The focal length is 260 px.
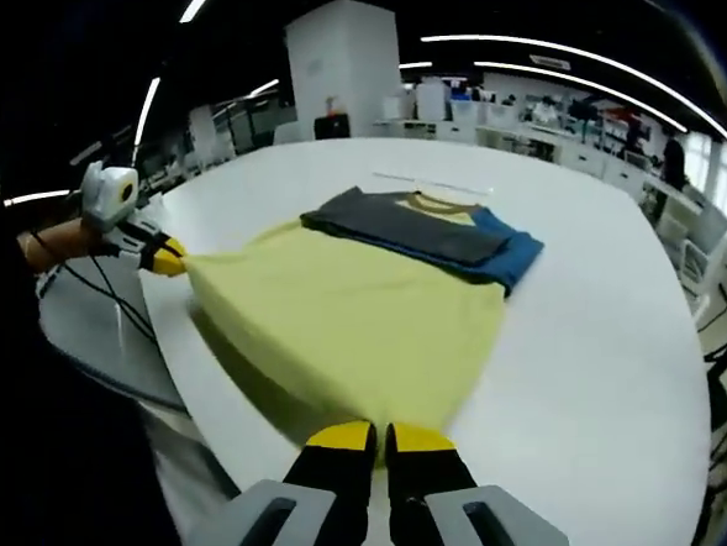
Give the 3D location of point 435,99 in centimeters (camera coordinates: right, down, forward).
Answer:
(65.1, -168.8, 204.7)

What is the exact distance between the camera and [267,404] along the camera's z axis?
18.0 cm

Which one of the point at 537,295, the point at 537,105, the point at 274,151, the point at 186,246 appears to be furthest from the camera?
the point at 537,105

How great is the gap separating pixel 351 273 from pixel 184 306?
24.0cm

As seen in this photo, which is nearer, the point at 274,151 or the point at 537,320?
the point at 537,320

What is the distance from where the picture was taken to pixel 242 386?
196 mm

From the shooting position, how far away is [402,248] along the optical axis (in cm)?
32.2

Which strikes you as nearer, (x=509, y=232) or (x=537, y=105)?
(x=509, y=232)

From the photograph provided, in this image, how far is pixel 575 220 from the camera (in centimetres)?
37.3

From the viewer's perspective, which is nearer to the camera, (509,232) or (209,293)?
(209,293)

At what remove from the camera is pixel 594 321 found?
193 mm

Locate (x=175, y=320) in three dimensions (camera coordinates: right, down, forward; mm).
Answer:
(-252, 56, 281)

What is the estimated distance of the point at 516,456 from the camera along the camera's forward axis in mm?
120

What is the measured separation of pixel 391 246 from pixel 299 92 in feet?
11.428

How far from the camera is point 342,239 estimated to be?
366mm

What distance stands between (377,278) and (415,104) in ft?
8.810

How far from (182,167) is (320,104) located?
3.320 metres

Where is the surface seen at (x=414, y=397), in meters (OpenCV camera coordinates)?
(0.034, 0.084, 0.161)

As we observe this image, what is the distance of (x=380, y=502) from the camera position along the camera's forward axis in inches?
4.43

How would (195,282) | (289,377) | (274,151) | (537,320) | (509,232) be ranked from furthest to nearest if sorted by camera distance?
(274,151), (509,232), (195,282), (537,320), (289,377)

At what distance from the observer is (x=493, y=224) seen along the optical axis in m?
0.356

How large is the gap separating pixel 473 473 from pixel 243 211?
24.54 inches

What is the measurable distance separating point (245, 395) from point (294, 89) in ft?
12.253
